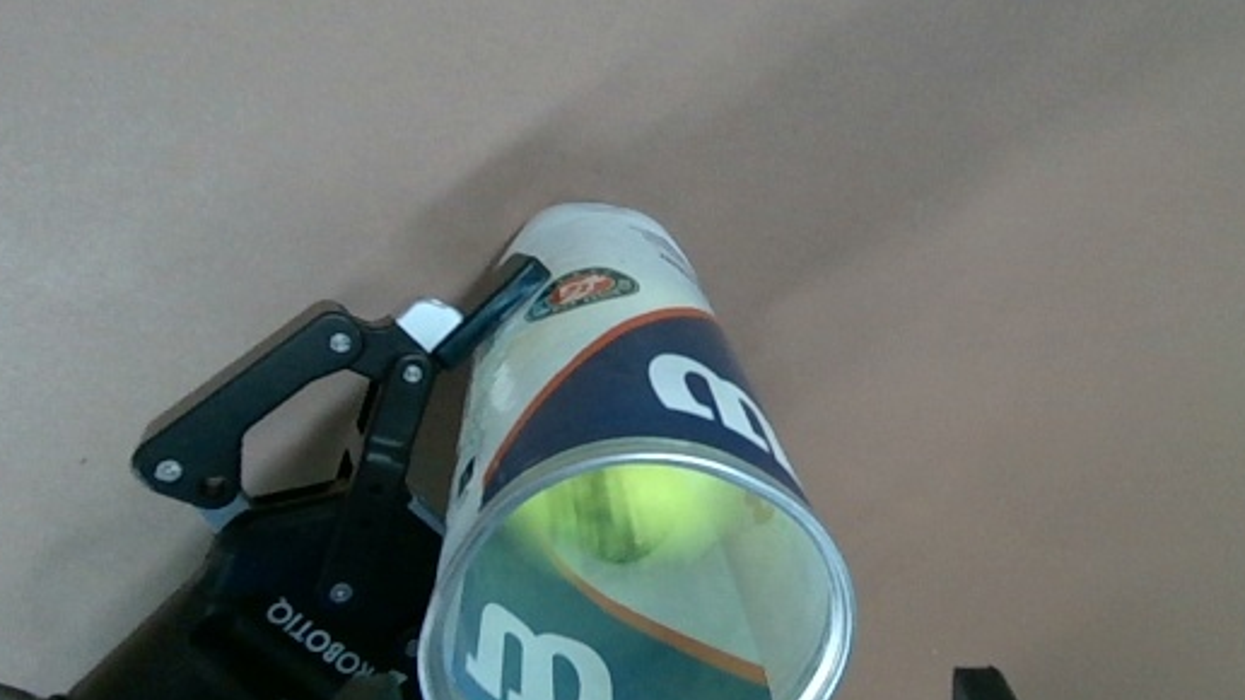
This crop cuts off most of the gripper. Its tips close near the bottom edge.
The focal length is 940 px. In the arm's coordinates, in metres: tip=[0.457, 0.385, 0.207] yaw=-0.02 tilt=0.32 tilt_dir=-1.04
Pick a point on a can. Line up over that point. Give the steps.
Can: pixel (635, 633)
Spot straight below the gripper: (652, 532)
Gap right in the image ~ -0.006 m
Gap up in the image ~ -0.016 m
Image right, in the arm's axes = (cos(yaw), sin(yaw)) = (cos(-0.02), sin(-0.02)) = (1.000, -0.020)
Image up, in the arm's axes = (-sin(yaw), cos(yaw)) = (0.020, 1.000)
Move = gap right * image right + gap up * image up = -0.006 * (1.000, -0.020) + (-0.016) * (0.020, 1.000) = (-0.006, -0.016) m
New position = tip + move = (0.457, 0.385) + (-0.006, -0.016) = (0.451, 0.369) m
Length of the move = sqrt((-0.006)**2 + (-0.016)**2) = 0.017 m
Lined up already (within 0.02 m)? 0.017 < 0.02, so yes
